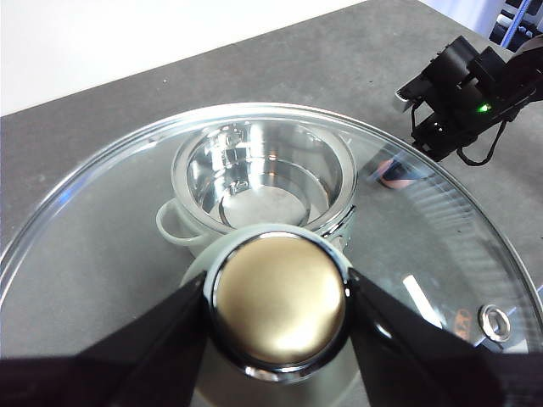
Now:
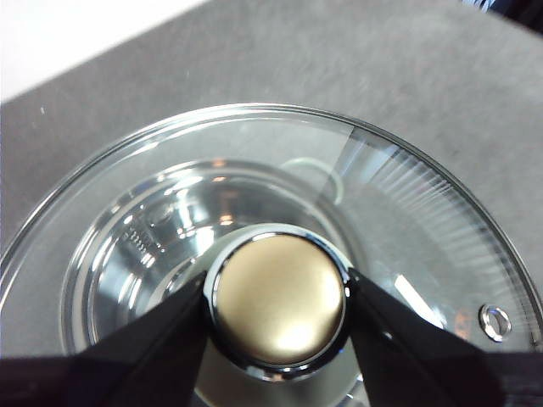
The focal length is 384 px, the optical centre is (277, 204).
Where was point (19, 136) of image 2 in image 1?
[147, 93]
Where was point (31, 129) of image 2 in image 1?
[156, 90]
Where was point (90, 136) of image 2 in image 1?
[193, 100]
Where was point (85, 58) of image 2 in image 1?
[198, 53]
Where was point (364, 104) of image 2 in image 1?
[395, 107]
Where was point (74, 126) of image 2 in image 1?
[183, 93]
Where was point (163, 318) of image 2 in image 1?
on the gripper
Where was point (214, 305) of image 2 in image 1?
moved
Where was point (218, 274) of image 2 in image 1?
moved
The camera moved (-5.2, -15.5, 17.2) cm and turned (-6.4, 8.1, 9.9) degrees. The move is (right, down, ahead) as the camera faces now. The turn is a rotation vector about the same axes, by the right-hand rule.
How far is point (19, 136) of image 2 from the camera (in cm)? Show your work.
Match in image 1: (147, 93)
Lens distortion: small
Corrected for the turn = (147, 93) rotated by (6.4, -8.1, -9.9) degrees = (53, 68)
Shift in y = 68 - 136 = -68 px
Pixels from centre = 68 - 204 = -136 px
Depth = (focal length * move down - pixels from centre * move ahead) / shift = (384 * (-15.5) - (-136) * 17.2) / (-68) = (-5952 - (-2339.2)) / (-68) = -3612.8 / (-68) = 53.1 cm
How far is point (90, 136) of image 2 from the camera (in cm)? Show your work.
Match in image 1: (193, 100)
Lens distortion: small
Corrected for the turn = (193, 100) rotated by (6.4, -8.1, -9.9) degrees = (108, 69)
Shift in y = 69 - 136 = -67 px
Pixels from centre = 69 - 204 = -135 px
Depth = (focal length * move down - pixels from centre * move ahead) / shift = (384 * (-15.5) - (-135) * 17.2) / (-67) = (-5952 - (-2322)) / (-67) = -3630 / (-67) = 54.2 cm
